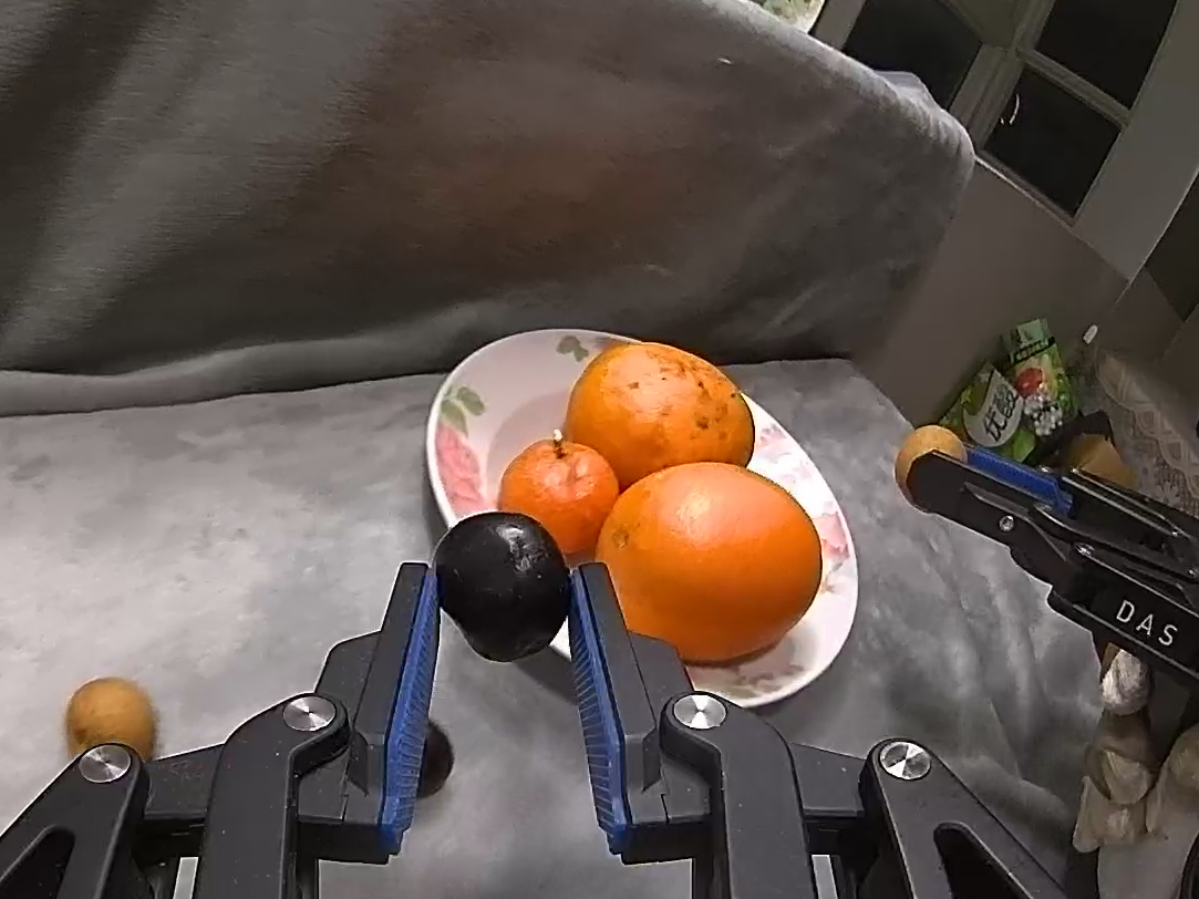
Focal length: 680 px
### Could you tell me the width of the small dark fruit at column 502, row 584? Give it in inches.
around 0.9 in

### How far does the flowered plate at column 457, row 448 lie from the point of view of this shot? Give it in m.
around 0.235 m

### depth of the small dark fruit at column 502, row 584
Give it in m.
around 0.115 m

